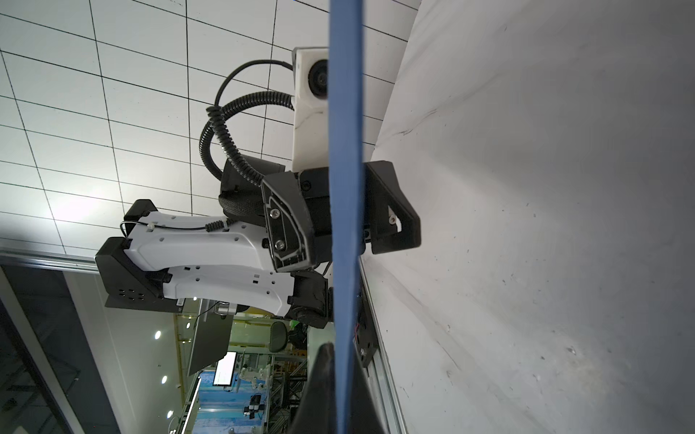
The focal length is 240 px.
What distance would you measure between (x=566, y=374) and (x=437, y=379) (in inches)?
5.33

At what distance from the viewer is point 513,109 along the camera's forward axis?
0.22m

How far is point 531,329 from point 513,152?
5.30 inches

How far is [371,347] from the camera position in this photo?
414mm

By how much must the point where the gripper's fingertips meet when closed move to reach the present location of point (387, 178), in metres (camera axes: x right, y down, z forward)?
(0.033, -0.075, 0.070)

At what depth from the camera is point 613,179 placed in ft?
0.47

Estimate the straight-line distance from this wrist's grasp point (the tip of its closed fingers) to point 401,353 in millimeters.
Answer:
290

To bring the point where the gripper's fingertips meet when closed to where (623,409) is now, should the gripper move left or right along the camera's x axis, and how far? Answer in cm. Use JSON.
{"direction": "right", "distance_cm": 14.8}

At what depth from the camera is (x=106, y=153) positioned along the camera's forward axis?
0.61 m

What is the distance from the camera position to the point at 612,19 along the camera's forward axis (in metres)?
0.16

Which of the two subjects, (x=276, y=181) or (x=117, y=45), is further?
(x=117, y=45)

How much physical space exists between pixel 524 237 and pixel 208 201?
0.73m

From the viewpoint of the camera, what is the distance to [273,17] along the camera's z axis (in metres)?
0.51

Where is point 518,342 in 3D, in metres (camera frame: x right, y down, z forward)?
(0.136, 0.089, 0.184)

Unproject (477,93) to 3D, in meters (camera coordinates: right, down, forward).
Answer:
(0.154, -0.128, 0.268)

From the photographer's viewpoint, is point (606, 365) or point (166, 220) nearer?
point (606, 365)

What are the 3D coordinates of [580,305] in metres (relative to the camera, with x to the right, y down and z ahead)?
(0.150, 0.051, 0.150)

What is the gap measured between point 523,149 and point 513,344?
0.484 ft

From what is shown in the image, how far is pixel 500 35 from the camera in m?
0.25

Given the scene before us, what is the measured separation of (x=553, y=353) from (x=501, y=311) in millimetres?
43

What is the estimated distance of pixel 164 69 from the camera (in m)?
0.54

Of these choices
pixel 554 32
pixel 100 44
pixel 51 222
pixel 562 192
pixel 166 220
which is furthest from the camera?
pixel 51 222

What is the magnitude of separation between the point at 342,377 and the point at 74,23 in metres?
0.79

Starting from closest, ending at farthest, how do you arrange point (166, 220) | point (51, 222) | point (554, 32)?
point (554, 32) → point (166, 220) → point (51, 222)

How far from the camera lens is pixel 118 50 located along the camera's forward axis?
517mm

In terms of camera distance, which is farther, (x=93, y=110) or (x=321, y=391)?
(x=93, y=110)

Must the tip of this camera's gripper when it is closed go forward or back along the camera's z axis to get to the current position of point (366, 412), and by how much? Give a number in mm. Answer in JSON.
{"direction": "back", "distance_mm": 34}
